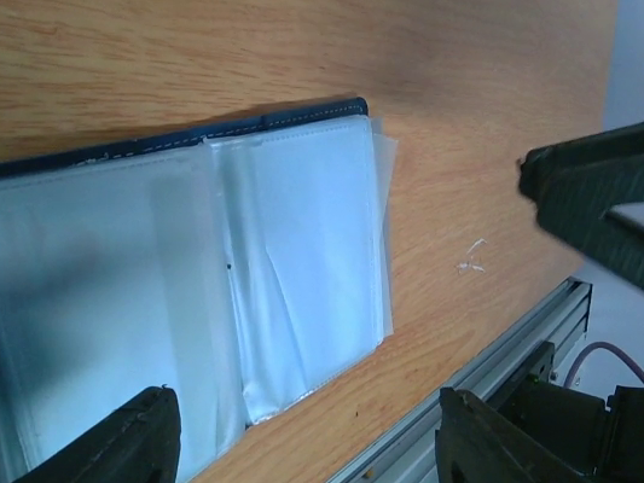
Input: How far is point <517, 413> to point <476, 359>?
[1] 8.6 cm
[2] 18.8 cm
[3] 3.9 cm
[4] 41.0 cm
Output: [1] 8.6 cm
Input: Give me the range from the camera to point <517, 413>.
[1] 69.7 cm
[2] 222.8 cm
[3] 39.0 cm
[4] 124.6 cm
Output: [3] 39.0 cm
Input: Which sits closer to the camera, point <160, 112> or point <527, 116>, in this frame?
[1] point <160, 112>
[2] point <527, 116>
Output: [1] point <160, 112>
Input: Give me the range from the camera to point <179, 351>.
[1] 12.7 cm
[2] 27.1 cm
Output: [1] 12.7 cm
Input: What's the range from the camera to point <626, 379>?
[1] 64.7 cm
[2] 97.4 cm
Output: [1] 64.7 cm
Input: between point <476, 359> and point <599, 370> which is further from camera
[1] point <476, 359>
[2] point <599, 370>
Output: [2] point <599, 370>
